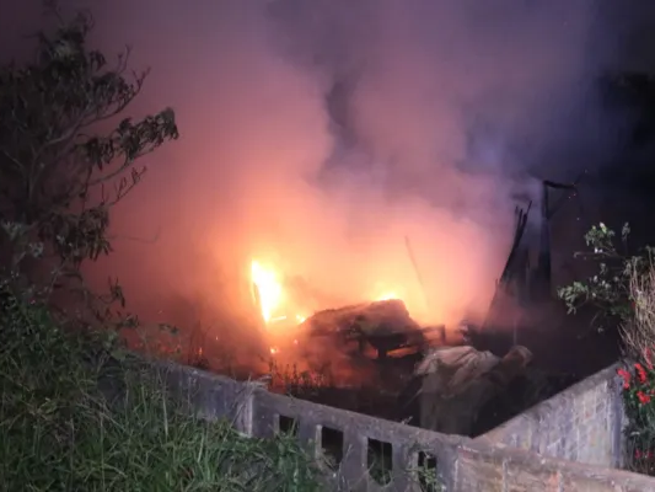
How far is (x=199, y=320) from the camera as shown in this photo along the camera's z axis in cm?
1045

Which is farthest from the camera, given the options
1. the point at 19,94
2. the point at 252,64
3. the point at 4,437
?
the point at 252,64

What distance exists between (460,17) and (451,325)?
5.50 metres

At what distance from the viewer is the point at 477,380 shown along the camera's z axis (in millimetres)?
8181

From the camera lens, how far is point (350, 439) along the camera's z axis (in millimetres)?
4604

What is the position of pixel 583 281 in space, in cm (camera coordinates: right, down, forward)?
(384, 53, 1015)

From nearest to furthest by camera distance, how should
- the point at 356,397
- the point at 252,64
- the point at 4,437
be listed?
1. the point at 4,437
2. the point at 356,397
3. the point at 252,64

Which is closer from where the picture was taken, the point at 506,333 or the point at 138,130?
the point at 138,130

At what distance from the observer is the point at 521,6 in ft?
38.4

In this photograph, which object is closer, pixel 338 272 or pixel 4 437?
pixel 4 437

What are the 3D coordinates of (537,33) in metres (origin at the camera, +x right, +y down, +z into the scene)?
(3.69, -3.72, 11.82)

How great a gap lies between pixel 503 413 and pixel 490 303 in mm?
4894

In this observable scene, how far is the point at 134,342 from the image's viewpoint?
7.91 metres

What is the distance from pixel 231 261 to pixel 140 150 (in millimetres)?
3759

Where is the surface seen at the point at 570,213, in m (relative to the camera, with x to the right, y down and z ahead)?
(4.18, -0.56, 11.59)

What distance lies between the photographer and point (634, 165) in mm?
11150

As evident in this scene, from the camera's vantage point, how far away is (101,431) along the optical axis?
4.09m

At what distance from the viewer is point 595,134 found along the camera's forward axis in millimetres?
11669

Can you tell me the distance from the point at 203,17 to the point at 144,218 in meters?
3.05

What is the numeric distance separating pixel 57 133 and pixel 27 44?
1.22 metres

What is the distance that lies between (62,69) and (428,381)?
17.9 ft

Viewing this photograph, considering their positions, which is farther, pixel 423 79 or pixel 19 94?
pixel 423 79

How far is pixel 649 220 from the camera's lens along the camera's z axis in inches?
422
